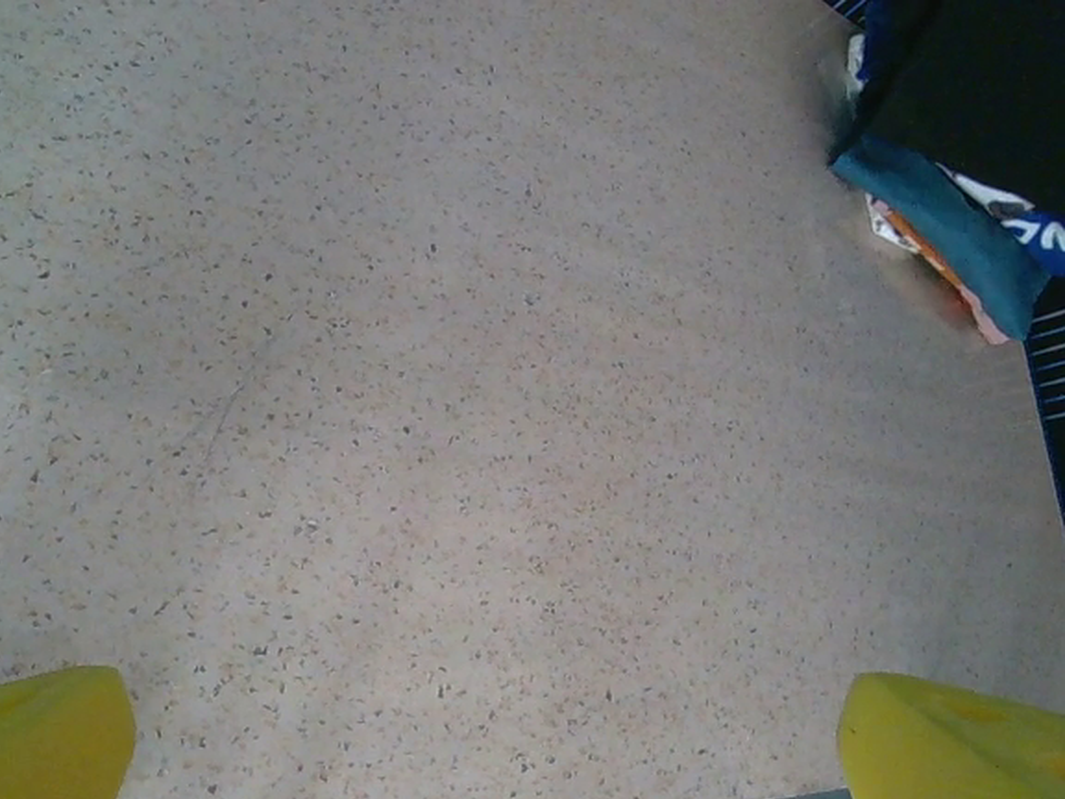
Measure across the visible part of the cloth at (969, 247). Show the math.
True size: about 22.5 cm
Endpoints: (856, 140), (1033, 308)
Apparent size = sqrt((1033 - 856)^2 + (308 - 140)^2) = 244 px
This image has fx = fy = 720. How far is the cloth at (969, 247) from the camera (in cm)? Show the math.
Distance from the camera = focal length * true size / apparent size = 720 * 22.5 / 244 = 66.4 cm
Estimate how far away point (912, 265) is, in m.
0.667
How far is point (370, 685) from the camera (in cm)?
31.6
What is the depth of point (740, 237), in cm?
53.6
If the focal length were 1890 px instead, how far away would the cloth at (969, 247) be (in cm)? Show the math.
Distance from the camera = focal length * true size / apparent size = 1890 * 22.5 / 244 = 174.3 cm
